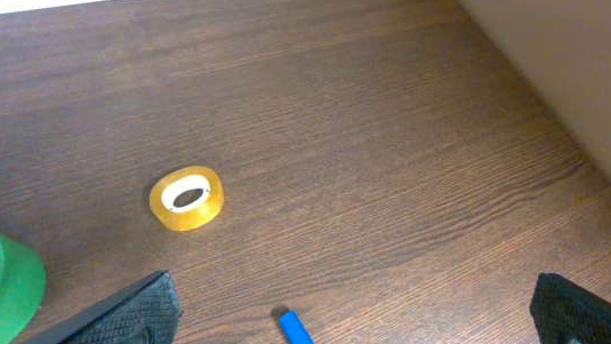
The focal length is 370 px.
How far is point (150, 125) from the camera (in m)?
0.366
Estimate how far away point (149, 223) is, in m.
0.317
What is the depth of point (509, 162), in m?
0.419
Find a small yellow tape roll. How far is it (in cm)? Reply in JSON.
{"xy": [184, 217], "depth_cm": 31.1}
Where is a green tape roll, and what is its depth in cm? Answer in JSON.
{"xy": [19, 265], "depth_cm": 26.0}
